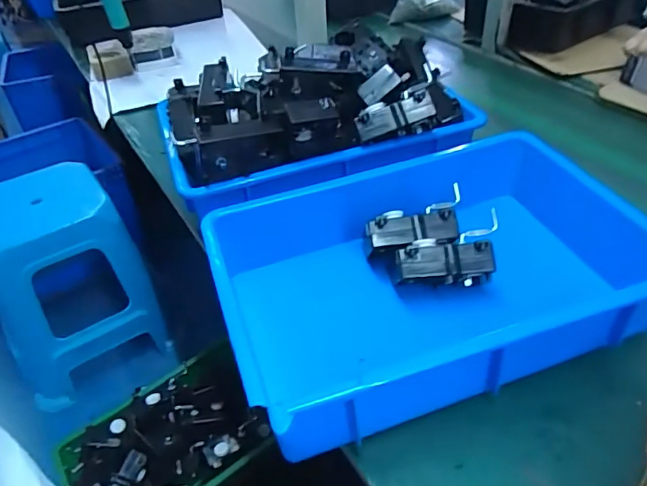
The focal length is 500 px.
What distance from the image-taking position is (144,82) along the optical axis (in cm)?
109.3

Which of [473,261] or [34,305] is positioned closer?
[473,261]

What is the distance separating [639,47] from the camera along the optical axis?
0.930 meters

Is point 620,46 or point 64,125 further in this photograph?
point 64,125

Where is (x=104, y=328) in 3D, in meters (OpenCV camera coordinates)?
(-0.571, 0.222, 1.322)

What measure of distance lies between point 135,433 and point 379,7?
3.944ft

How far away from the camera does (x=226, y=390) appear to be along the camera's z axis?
3.412 feet

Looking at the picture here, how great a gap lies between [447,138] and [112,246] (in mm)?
908

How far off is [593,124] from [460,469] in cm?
68.2

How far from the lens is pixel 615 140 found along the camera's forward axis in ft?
2.655

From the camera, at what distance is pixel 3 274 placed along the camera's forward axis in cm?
114.3

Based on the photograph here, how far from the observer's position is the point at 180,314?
1689 mm

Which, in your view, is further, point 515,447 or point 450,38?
point 450,38

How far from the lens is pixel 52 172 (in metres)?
1.341

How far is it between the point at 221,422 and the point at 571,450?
0.731 meters

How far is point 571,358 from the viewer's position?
0.484m

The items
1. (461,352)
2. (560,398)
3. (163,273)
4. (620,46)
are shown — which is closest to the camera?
(461,352)

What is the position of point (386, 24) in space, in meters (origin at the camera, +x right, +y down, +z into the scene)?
(0.169, -0.584, 1.320)

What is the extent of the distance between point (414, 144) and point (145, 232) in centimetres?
123.9

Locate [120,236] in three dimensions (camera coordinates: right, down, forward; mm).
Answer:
(-513, -17, 1273)

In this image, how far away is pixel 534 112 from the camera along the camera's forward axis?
2.978ft

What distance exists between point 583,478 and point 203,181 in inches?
18.70

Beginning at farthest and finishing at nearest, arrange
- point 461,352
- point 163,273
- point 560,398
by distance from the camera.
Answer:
point 163,273, point 560,398, point 461,352
